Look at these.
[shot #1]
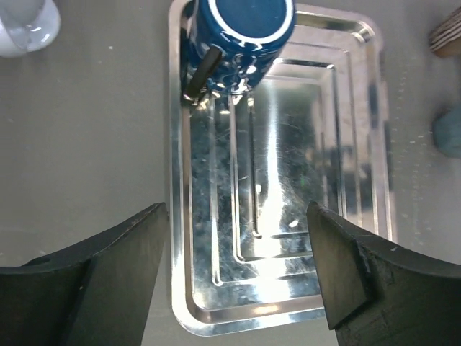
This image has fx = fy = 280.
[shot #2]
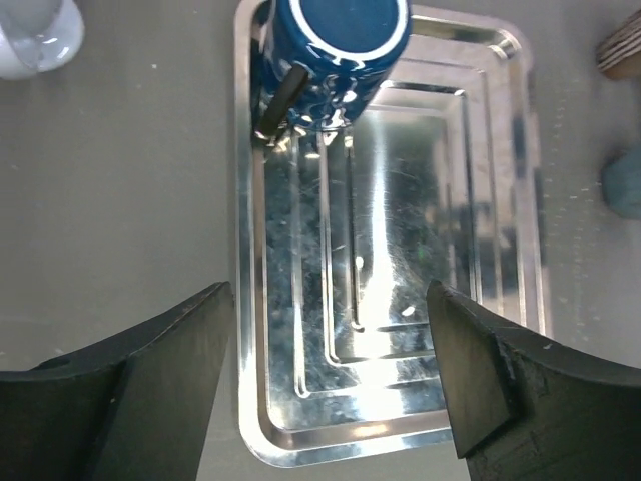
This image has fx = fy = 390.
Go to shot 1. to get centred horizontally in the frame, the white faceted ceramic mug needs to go right.
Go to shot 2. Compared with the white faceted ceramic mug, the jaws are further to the right in the image.
